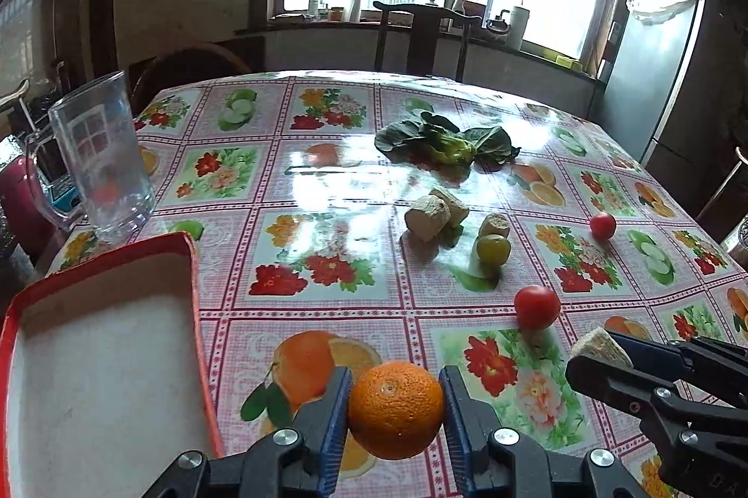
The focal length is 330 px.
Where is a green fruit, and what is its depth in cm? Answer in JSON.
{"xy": [494, 248], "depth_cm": 24.6}
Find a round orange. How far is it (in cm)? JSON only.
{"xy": [394, 412], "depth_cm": 9.7}
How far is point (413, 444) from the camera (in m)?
0.098
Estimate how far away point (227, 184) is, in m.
0.291
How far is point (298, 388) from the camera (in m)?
0.174
